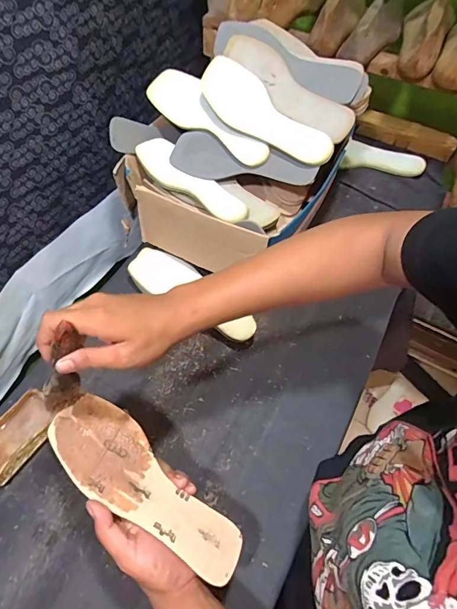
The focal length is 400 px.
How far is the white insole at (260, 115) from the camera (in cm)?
62.8
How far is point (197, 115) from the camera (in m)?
0.657
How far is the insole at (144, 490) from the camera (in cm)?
43.5
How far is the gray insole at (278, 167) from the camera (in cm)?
66.2
